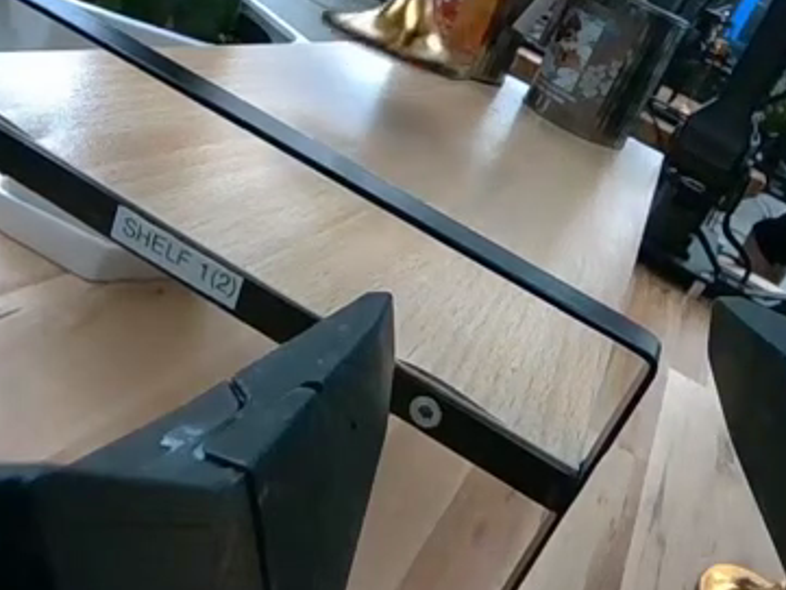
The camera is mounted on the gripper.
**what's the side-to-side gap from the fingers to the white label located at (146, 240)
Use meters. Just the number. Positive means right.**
-0.093

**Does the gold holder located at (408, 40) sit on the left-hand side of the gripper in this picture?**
yes

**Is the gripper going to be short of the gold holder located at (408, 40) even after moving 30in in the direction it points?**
no

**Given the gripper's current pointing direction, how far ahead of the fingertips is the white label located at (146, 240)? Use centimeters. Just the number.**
5.9

